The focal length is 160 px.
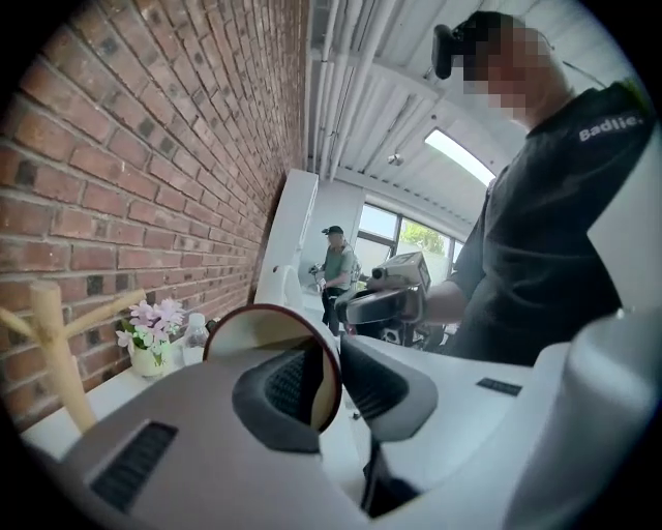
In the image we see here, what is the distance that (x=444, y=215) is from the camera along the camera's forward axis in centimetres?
303.7

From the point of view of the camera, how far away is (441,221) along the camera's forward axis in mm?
3067

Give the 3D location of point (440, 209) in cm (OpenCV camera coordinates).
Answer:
(251.1, -125.5, 299.6)

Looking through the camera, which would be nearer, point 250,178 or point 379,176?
point 250,178

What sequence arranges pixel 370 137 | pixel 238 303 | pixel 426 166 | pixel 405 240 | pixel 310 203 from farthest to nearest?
pixel 405 240 → pixel 426 166 → pixel 370 137 → pixel 310 203 → pixel 238 303

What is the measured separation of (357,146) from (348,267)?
72.02 inches

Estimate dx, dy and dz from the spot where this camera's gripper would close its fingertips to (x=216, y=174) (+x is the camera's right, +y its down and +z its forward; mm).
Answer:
(-441, -402, 363)

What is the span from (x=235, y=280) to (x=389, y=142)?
2.41m

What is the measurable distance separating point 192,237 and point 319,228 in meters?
2.29

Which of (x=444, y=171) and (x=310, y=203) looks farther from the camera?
(x=444, y=171)

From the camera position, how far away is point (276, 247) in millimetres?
1260

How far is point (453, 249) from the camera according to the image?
10.996ft

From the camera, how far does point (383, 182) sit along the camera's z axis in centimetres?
276.4

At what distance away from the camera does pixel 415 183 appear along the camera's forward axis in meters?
2.49

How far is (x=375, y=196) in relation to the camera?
2.84 meters

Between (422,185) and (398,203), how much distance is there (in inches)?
23.19

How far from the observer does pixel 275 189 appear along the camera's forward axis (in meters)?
1.24

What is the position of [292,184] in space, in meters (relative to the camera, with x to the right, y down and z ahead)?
(-0.329, -0.710, 1.273)

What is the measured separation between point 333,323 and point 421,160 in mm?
2706

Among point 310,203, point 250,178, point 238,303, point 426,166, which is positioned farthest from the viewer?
point 426,166

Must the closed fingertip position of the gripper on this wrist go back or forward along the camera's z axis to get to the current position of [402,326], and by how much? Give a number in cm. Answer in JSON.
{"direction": "forward", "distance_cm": 10.6}

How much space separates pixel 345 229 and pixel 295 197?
1.60 m

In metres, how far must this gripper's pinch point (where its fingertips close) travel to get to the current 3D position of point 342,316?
0.07

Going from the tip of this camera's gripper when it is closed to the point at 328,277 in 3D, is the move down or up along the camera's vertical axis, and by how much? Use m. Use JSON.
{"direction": "down", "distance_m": 0.113}

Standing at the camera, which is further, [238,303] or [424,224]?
[424,224]

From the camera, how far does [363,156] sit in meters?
2.20

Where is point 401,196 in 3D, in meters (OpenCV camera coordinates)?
(1.470, -1.396, 2.848)
